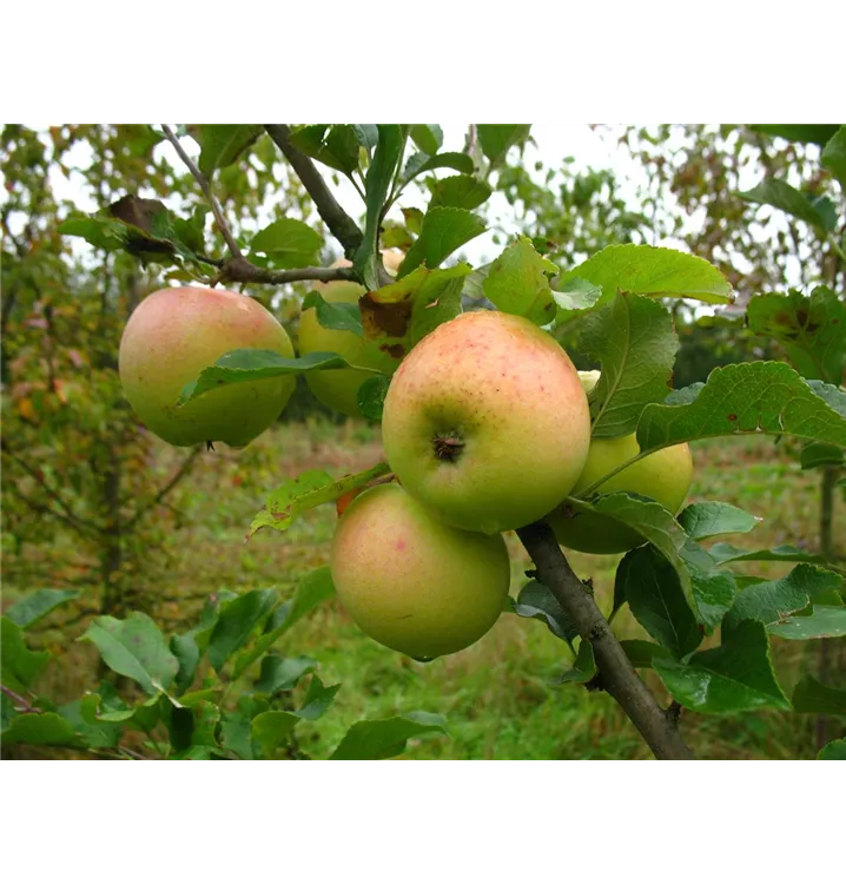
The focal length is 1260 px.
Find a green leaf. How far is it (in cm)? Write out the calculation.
Position in the image: (257, 370)
Edges: (186, 384), (365, 368)
Apparent span = √((365 − 186)² + (384 − 368)²) = 180 px
Physical span ≈ 6.5 cm
Depth = focal length × physical span ÷ apparent span = 1260 × 6.5 ÷ 180 = 45.5 cm
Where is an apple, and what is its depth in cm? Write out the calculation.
Position in the image: (488, 423)
Edges: (476, 312), (497, 532)
Apparent span = √((497 − 476)² + (532 − 312)²) = 221 px
Physical span ≈ 7.2 cm
Depth = focal length × physical span ÷ apparent span = 1260 × 7.2 ÷ 221 = 41.0 cm
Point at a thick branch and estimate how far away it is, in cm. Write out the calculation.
Position in the image: (602, 646)
Edges: (527, 526), (678, 762)
Apparent span = √((678 − 527)² + (762 − 526)²) = 280 px
Physical span ≈ 9.4 cm
Depth = focal length × physical span ÷ apparent span = 1260 × 9.4 ÷ 280 = 42.3 cm
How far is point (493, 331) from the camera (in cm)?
41.3
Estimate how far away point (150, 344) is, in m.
0.51
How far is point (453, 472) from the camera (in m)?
0.41
